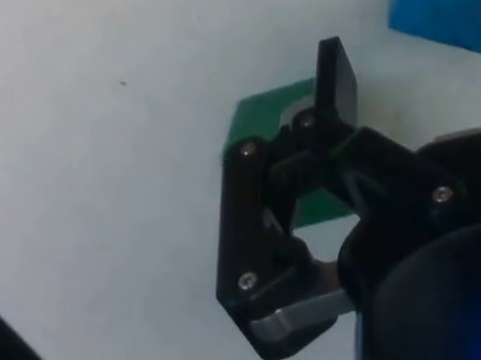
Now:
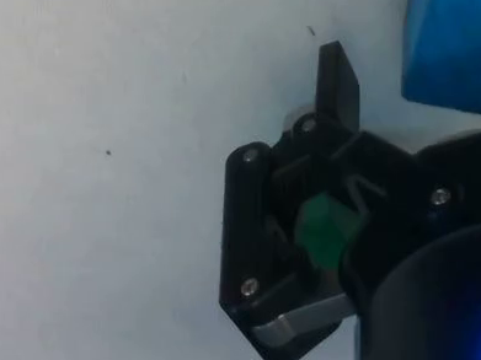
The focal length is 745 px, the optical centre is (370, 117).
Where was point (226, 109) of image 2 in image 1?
[229, 49]
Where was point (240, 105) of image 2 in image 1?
[241, 45]
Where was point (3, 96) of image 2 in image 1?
[31, 23]
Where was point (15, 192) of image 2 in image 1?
[28, 117]
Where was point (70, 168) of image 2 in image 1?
[82, 97]
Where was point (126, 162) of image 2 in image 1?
[133, 94]
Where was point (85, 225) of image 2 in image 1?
[87, 155]
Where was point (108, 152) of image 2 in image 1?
[118, 84]
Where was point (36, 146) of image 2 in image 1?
[53, 74]
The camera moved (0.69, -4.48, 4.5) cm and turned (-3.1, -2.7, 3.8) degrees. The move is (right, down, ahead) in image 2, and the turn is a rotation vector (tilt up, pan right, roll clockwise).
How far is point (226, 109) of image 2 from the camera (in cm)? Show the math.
Match in image 1: (229, 49)
Lens distortion: small
Without the rotation = (229, 49) rotated by (3.1, 2.7, -3.8) degrees = (259, 17)
Disparity in y = 17 - 109 = -92 px
Pixels from centre = 17 - 117 = -100 px
Depth = (focal length * move down - pixels from centre * move ahead) / disparity = (745 * (-4.48) - (-100) * 4.5) / (-92) = (-3337.6 - (-450)) / (-92) = -2887.6 / (-92) = 31.4 cm
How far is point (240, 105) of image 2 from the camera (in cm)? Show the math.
Match in image 1: (241, 45)
Lens distortion: small
Without the rotation = (241, 45) rotated by (3.1, 2.7, -3.8) degrees = (270, 12)
Disparity in y = 12 - 105 = -93 px
Pixels from centre = 12 - 117 = -105 px
Depth = (focal length * move down - pixels from centre * move ahead) / disparity = (745 * (-4.48) - (-105) * 4.5) / (-93) = (-3337.6 - (-472.5)) / (-93) = -2865.1 / (-93) = 30.8 cm
